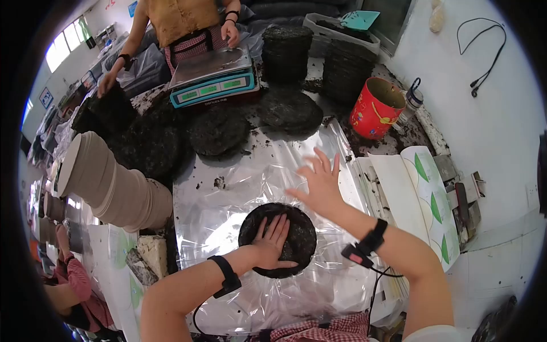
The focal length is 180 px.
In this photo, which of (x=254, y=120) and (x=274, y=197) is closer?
(x=274, y=197)

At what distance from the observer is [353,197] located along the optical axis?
51.4 centimetres

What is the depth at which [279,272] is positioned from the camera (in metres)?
0.35

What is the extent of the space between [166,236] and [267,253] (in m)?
0.35

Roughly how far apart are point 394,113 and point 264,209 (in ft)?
1.61

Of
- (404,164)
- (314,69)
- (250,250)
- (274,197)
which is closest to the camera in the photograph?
(250,250)

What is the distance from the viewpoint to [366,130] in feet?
1.90

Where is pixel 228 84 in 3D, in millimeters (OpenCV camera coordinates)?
(-211, -326, 556)

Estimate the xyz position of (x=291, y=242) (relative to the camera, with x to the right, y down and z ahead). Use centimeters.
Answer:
(1.4, 17.6, 42.0)

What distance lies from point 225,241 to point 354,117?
0.61m

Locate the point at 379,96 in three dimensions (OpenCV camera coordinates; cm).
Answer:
(39.4, -32.7, 61.0)

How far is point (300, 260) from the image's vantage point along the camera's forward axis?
0.37 metres

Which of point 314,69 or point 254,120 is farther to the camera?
point 314,69

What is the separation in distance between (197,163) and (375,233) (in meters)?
0.60

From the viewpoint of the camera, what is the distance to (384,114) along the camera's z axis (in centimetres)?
48.1

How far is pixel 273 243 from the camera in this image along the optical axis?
15.74 inches

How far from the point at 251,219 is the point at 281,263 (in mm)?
127

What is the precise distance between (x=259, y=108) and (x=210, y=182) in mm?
304

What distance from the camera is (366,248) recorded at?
27.7 centimetres

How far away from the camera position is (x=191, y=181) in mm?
519

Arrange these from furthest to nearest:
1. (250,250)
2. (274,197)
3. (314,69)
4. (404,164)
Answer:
(314,69), (404,164), (274,197), (250,250)

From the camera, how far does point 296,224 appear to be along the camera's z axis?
1.390ft
